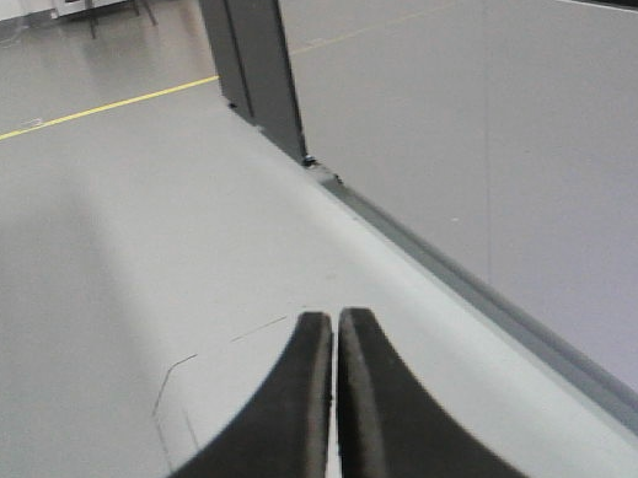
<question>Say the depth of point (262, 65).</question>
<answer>About 215 cm from the camera.</answer>
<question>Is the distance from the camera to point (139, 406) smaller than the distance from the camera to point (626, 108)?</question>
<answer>No.</answer>
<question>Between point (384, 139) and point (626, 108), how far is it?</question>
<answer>They're about 74 cm apart.</answer>
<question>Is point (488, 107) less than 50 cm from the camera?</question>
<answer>No.</answer>
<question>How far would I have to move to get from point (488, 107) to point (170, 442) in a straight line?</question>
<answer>It's about 90 cm.</answer>
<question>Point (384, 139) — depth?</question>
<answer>It's 152 cm away.</answer>
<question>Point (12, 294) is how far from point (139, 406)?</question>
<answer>approx 68 cm</answer>
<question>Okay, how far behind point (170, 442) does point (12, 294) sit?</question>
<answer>Point (12, 294) is farther by 52 cm.</answer>
